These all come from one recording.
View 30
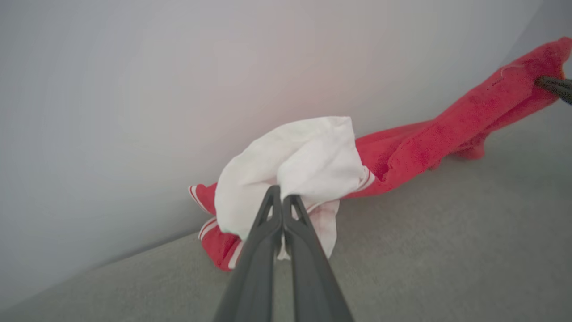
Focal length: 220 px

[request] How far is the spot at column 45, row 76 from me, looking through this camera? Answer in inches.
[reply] 7.1 inches
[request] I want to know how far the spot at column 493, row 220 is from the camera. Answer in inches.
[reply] 8.9 inches
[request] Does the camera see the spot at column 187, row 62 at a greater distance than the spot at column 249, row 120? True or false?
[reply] False
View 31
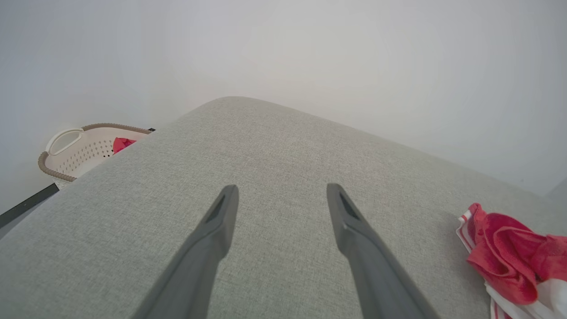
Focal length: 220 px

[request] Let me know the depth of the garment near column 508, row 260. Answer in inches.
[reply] 7.5 inches
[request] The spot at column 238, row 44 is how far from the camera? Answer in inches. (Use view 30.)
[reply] 8.5 inches
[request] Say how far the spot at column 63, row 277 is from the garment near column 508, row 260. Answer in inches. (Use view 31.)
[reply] 14.4 inches
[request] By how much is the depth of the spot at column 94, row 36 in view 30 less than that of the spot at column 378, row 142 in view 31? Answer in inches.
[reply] 8.7 inches
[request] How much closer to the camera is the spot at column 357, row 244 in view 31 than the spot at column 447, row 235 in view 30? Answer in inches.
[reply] 5.7 inches
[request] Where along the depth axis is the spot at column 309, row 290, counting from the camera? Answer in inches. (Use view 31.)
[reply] 7.4 inches
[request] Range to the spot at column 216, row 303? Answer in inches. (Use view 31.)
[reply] 6.8 inches
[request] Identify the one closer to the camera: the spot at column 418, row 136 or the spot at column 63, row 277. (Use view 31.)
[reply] The spot at column 63, row 277
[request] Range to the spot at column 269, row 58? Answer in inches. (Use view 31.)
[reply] 24.3 inches
